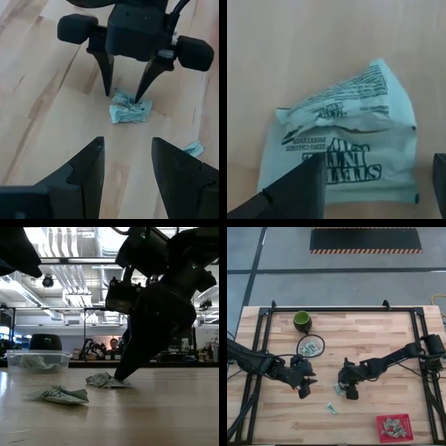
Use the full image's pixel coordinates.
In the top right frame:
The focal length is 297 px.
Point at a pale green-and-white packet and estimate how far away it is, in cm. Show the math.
Pixel: (341, 144)
Endpoints: (337, 84), (337, 202)
Apparent span = 202 - 84 = 118 px
Real span ≈ 4.5 cm
Distance = focal length · real span / apparent span = 297 · 4.5 / 118 = 11.3 cm
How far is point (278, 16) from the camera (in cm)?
13.4
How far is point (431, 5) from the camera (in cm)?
12.4
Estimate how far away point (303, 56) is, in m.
0.127
